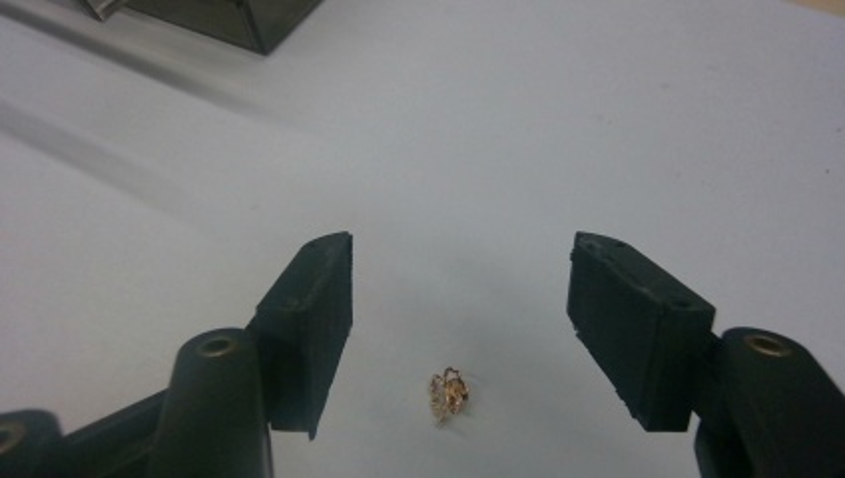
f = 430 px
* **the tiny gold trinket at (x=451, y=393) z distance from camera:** 16cm.
